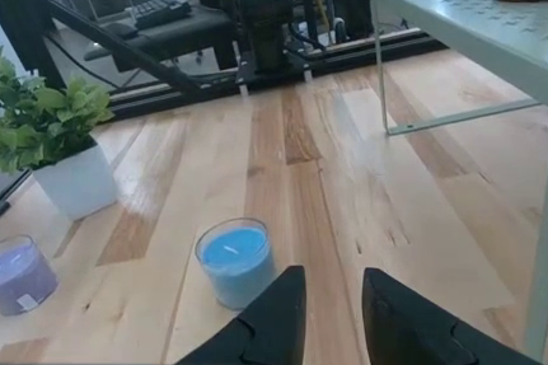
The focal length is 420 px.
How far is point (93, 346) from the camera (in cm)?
28.7
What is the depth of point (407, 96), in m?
0.550
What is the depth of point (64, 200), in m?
0.422
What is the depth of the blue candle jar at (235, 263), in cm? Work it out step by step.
True span ~ 4.5 cm
Edge pixels: (208, 277), (270, 247)
Span in pixels = sqrt((270 - 208)**2 + (277 - 247)**2) = 69 px
Depth = focal length * true span / span in pixels = 420 * 4.5 / 69 = 27.4 cm
